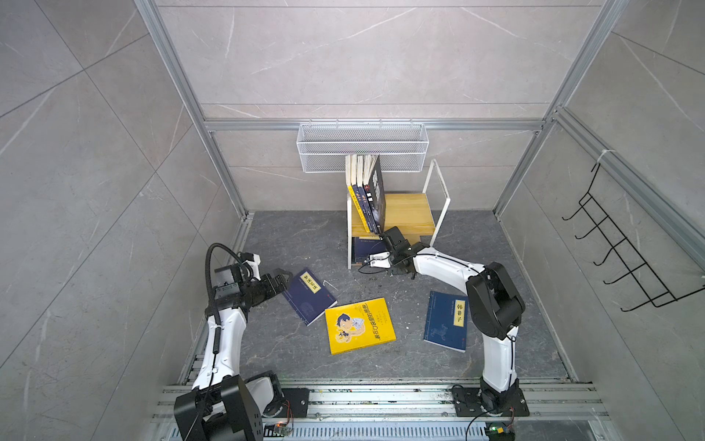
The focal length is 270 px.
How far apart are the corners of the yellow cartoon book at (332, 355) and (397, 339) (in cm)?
21.1
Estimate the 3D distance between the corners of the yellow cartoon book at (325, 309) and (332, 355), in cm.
14.8
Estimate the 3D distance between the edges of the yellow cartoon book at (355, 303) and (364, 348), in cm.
14.5
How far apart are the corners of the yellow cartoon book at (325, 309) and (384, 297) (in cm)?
20.7
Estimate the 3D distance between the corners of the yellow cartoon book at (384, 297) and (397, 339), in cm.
14.2
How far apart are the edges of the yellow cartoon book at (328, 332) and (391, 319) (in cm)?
21.4
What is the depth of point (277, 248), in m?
1.105
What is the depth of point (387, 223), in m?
0.899
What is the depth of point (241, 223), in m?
1.262
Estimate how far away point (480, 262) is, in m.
1.064
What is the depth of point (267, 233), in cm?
115.8
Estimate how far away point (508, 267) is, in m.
1.051
